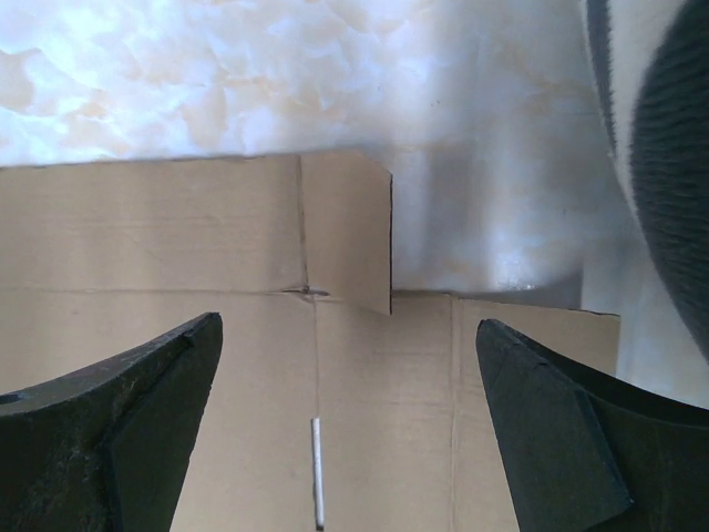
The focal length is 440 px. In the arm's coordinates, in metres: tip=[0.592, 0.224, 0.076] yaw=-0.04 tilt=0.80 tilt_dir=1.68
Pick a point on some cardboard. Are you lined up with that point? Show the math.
Cardboard: at (222, 244)
Going straight down, the gripper lands at: (359, 306)
Gap right in the image ≈ -0.062 m
Gap up in the image ≈ 0.027 m
Image right, in the arm's axes = (cos(yaw), sin(yaw)) = (cos(-0.04), sin(-0.04)) = (0.999, -0.040)
Image up, in the arm's axes = (-sin(yaw), cos(yaw)) = (0.040, 0.999)
Move = gap right · image right + gap up · image up = -0.062 · (0.999, -0.040) + 0.027 · (0.040, 0.999) = (-0.061, 0.029) m
Goal = tip + move = (0.592, 0.224) + (-0.061, 0.029) = (0.531, 0.253) m
Length of the move = √((-0.061)² + 0.029²) = 0.068 m
Lined up (within 0.02 m)? 0.068 ≥ 0.02, so no
